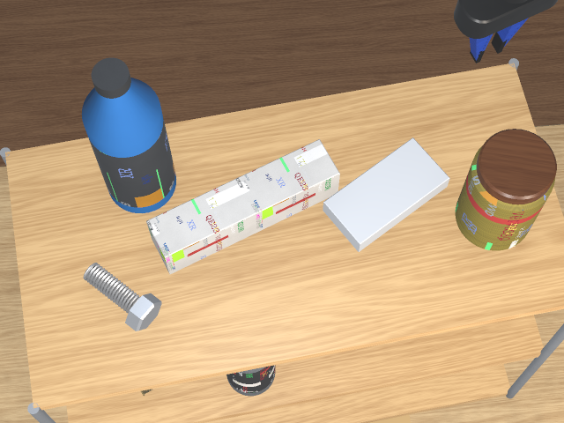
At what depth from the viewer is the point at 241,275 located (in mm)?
1014

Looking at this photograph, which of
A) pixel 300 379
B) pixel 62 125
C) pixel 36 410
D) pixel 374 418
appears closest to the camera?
pixel 36 410

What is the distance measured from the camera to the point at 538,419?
134.9 centimetres

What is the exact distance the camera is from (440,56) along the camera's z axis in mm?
2246

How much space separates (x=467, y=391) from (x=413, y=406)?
0.07 metres

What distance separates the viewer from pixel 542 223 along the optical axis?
1.03m

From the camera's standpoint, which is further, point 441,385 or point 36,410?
point 441,385

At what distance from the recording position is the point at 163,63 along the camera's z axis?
7.352ft

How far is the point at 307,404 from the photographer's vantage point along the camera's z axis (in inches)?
52.93

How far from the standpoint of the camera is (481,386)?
135.3 centimetres

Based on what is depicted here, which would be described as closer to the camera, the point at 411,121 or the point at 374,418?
the point at 411,121

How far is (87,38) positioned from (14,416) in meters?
1.10

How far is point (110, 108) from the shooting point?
2.879ft

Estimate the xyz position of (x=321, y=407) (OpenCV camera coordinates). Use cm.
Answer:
(4.9, 24.4, 134.3)

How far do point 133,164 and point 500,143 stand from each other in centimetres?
31.8

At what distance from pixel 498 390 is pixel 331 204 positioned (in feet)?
1.52

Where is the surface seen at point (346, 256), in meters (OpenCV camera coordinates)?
(0.061, 0.042, 1.021)
